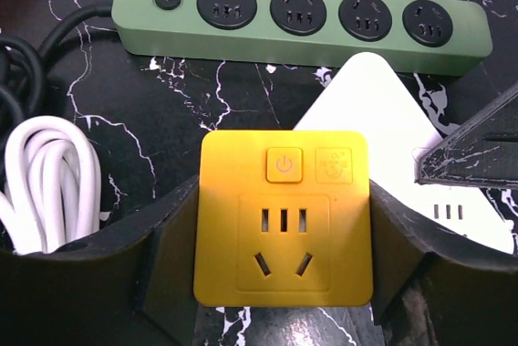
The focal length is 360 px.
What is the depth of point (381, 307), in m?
0.12
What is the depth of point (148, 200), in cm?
20.4
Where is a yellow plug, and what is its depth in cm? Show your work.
Pixel: (284, 225)
Endpoints: (283, 131), (283, 306)
Size in pixels = 306 - 131 = 175 px
Real size ≈ 5.8 cm
Depth = focal length × real size / size in pixels = 360 × 5.8 / 175 = 11.9 cm
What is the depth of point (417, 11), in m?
0.24
